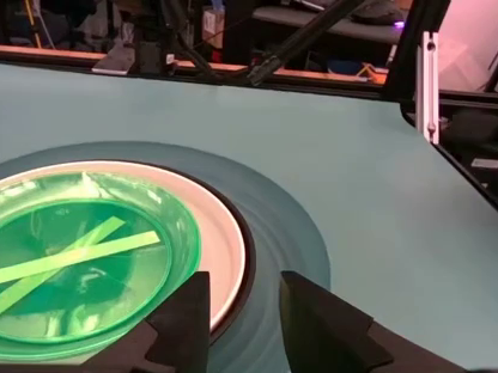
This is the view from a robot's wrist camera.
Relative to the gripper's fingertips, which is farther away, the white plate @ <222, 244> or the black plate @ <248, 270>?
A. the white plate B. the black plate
A.
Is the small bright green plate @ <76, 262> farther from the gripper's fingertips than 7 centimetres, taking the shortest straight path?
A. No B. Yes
B.
